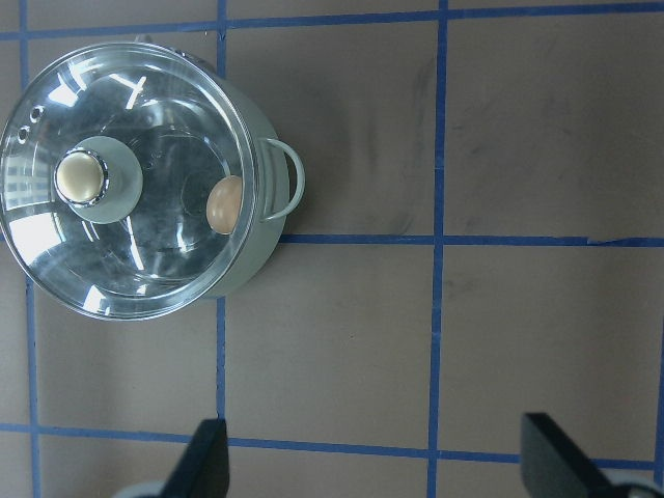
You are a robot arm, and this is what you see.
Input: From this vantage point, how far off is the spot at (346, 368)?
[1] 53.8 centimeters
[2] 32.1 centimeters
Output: 1
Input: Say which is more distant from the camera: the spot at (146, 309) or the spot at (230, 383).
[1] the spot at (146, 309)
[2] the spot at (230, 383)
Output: 2
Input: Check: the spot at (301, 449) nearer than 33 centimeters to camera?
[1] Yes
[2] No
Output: 2
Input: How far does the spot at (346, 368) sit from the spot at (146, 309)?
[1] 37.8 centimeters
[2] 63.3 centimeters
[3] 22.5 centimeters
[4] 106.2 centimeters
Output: 3
